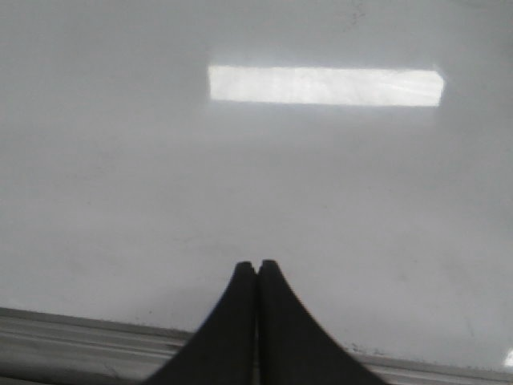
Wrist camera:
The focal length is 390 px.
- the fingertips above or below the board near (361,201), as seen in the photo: below
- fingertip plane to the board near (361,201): 2 inches
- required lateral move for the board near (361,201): right
